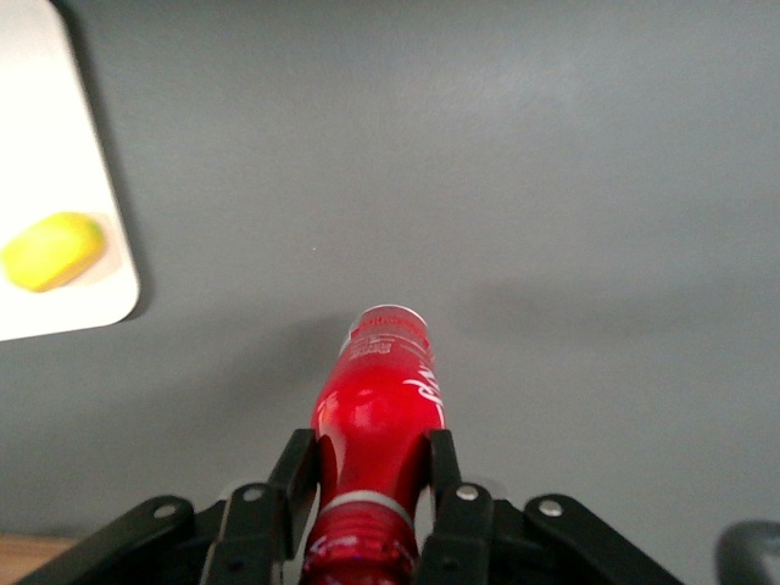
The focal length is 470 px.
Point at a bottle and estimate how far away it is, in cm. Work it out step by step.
Pixel: (375, 421)
Edge pixels: (319, 443), (425, 449)
Size in the image = sqrt((425 - 319)**2 + (449 - 443)**2) = 106 px
Actual size ~ 3.2 cm
Depth = focal length * actual size / size in the image = 470 * 3.2 / 106 = 14.2 cm
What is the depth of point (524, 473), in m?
0.469
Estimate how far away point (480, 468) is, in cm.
46.3
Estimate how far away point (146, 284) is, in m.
0.393
